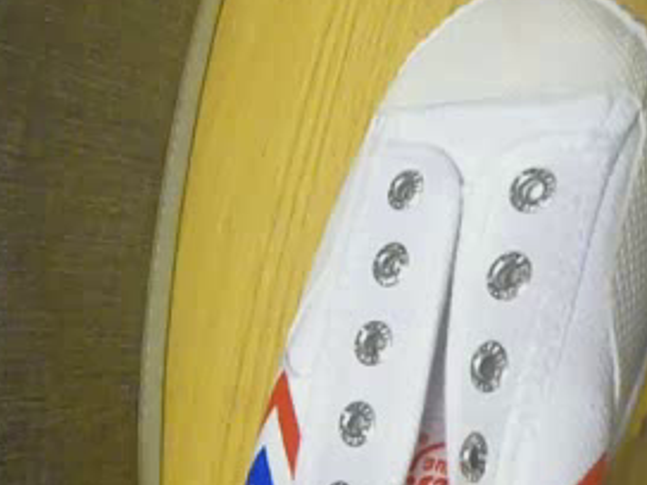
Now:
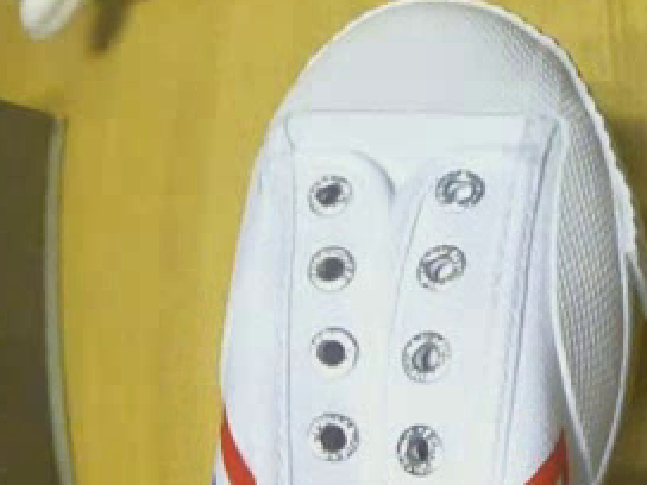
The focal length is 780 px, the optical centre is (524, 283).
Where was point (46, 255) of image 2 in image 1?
[175, 128]
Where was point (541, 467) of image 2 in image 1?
moved
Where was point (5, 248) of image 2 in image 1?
[117, 111]
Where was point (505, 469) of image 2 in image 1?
moved
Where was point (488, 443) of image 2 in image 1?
moved
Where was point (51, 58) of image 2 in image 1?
out of view
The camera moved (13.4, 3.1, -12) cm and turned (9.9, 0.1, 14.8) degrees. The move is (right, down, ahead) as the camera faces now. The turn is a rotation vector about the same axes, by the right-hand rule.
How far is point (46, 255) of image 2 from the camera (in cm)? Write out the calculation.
Match in image 1: (175, 128)
Lens distortion: too large to triangulate
Depth ≈ 36.8 cm
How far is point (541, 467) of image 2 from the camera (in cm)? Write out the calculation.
Match in image 1: it moved, so can't triangulate
Depth ≈ 12.0 cm
